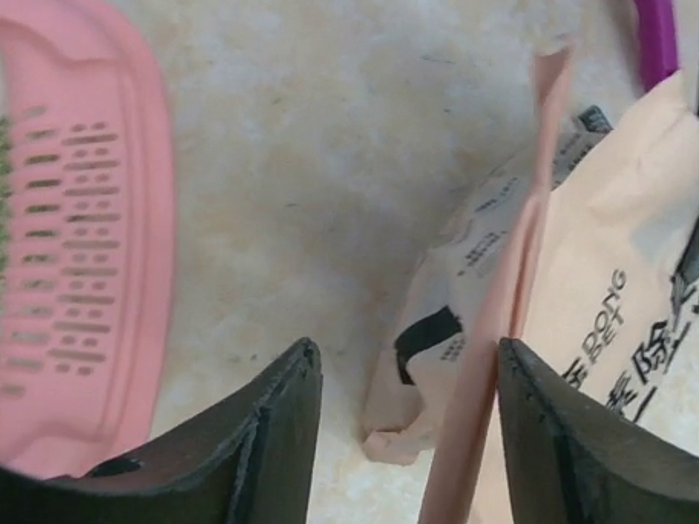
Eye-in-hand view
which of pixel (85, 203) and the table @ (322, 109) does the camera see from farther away table @ (322, 109)
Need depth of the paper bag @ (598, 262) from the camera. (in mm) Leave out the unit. 184
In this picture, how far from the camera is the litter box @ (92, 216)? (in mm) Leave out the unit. 295
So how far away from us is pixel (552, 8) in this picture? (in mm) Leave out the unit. 457
